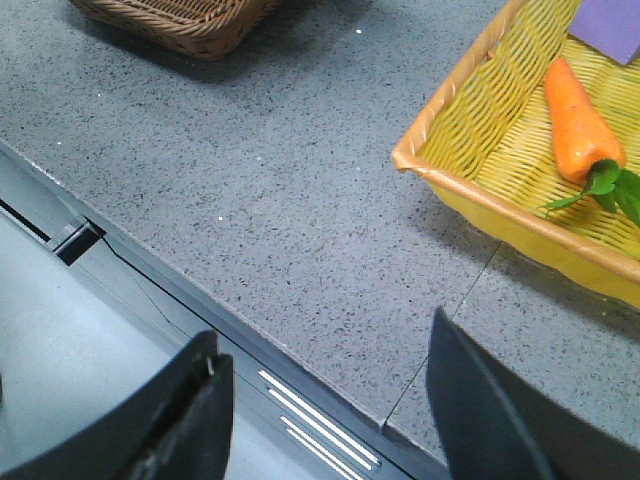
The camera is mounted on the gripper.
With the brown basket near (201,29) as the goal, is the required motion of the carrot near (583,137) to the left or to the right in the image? Left
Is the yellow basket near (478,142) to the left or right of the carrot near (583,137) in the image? Left
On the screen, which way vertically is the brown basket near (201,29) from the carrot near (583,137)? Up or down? Up
